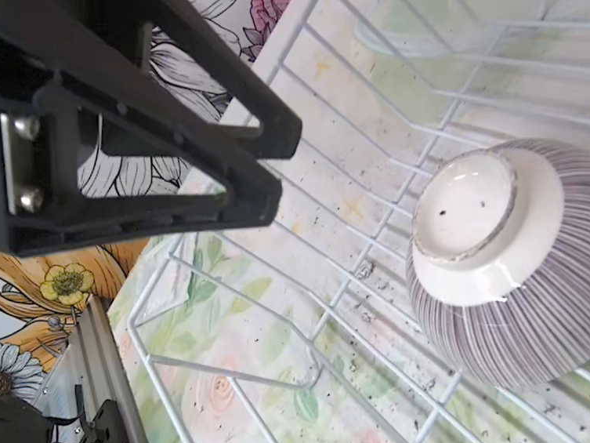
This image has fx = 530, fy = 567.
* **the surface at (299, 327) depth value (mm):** 364
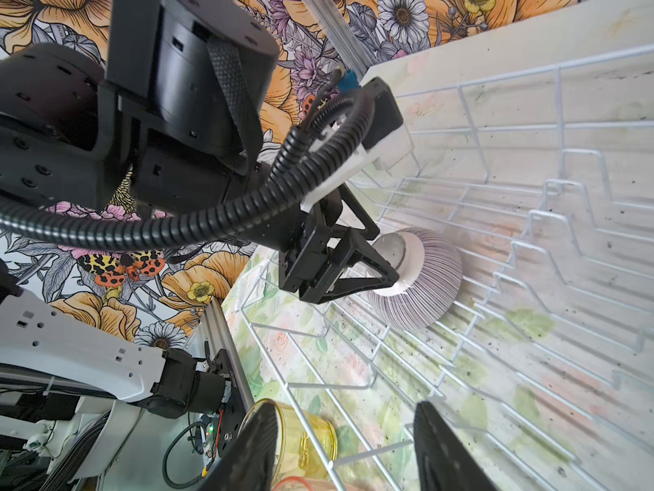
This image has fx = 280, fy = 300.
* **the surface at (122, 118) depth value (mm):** 161
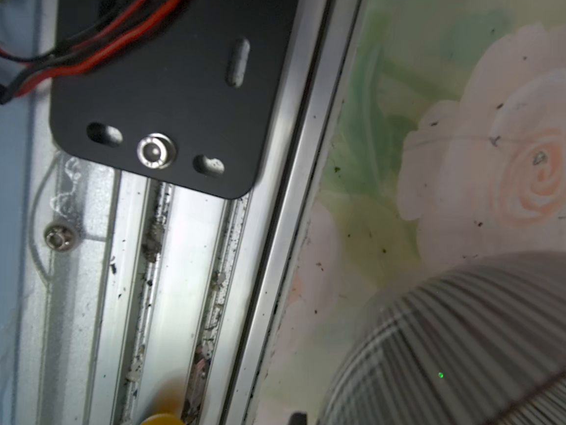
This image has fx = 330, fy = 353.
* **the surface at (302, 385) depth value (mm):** 162
